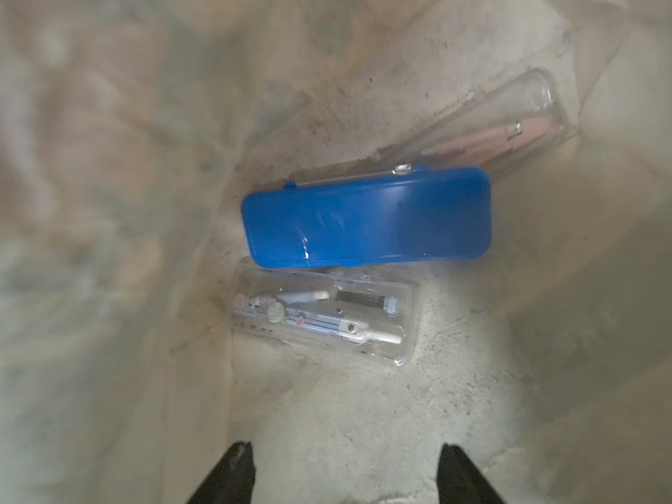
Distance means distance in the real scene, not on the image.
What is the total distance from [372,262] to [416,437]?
0.089 metres

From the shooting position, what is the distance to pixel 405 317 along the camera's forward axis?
7.89 inches

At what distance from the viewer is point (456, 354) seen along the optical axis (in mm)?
186

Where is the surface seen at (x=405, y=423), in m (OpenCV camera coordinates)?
(0.037, 0.086, 0.187)

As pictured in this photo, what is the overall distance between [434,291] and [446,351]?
31mm

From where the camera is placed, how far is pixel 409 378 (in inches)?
7.63

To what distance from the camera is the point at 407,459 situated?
180 mm

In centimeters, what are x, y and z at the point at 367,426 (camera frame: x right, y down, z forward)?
(1.8, 9.0, 19.4)

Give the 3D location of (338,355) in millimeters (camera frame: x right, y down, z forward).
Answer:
(2, 58, 213)

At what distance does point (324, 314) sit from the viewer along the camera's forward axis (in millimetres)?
217

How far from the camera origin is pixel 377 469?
0.604 feet

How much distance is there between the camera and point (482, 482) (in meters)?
0.073

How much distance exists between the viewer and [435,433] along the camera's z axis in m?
0.179

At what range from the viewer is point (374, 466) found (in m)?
0.185
